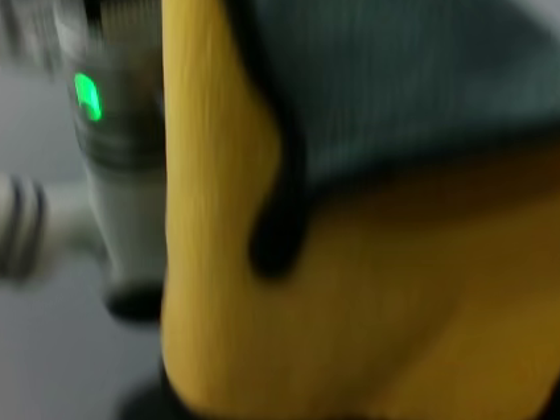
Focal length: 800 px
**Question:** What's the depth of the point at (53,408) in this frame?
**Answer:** It's about 29.1 in away.

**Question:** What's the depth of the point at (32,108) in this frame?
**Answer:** It's about 26.4 in away.

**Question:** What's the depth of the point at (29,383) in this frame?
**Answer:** It's about 28.8 in away.

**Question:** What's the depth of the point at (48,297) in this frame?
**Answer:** It's about 28.1 in away.

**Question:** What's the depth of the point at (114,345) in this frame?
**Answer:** It's about 28.8 in away.

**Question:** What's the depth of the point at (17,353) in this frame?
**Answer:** It's about 28.4 in away.

